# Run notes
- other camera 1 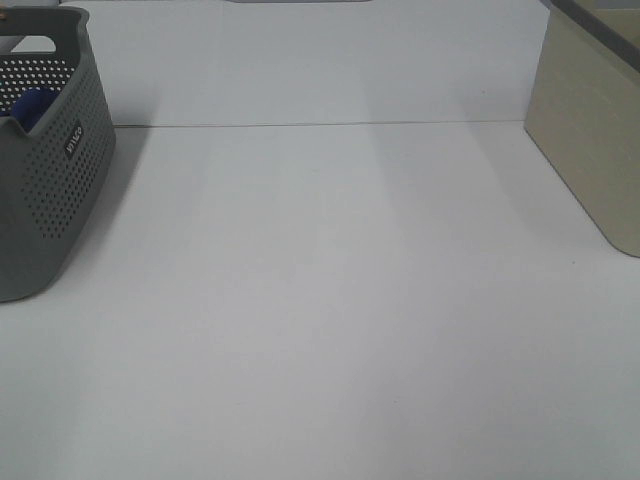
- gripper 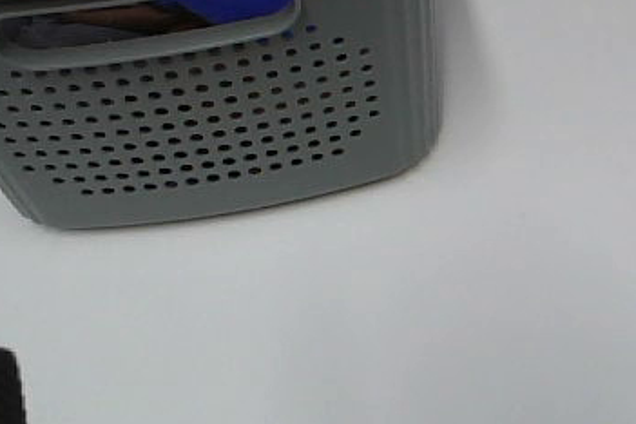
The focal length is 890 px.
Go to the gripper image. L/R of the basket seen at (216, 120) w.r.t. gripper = Left
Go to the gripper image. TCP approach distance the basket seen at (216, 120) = 11.1 inches
